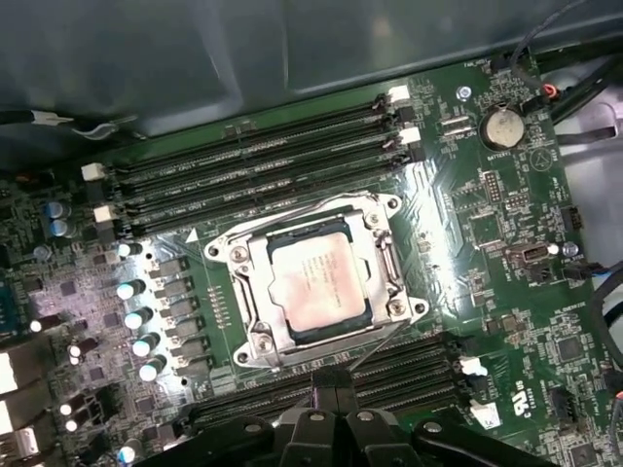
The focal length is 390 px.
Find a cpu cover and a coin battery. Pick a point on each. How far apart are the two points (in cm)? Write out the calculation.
Cpu cover: at (382, 266), depth ~ 19.3 cm
Coin battery: at (501, 127), depth ~ 19.7 cm
Difference in the image plane ~ 9.4 cm
Depth difference = 19.7 - 19.3 = 0.4 cm
Straight-line distance = sqrt(difference in the image plane**2 + depth difference**2) = sqrt(9.4**2 + 0.4**2) = 9.4 cm
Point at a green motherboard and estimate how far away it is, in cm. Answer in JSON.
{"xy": [487, 273], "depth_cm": 20.3}
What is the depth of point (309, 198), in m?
0.196
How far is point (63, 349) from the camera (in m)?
0.190
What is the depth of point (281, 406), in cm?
19.4
